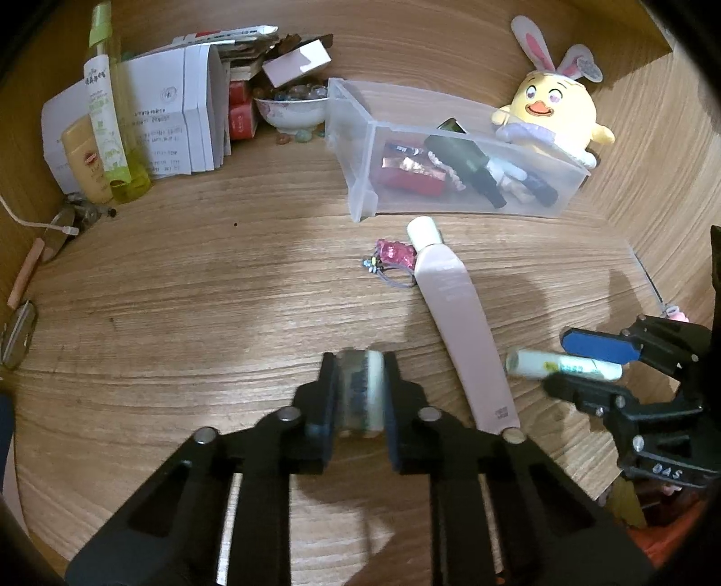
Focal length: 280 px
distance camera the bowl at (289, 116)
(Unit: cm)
approximately 25.7 centimeters
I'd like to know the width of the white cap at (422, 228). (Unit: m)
approximately 0.019 meters
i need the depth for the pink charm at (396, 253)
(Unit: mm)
approximately 180 millimeters
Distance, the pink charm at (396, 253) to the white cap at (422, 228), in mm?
approximately 24 millimeters
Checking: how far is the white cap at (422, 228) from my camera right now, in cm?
approximately 17.8 centimeters
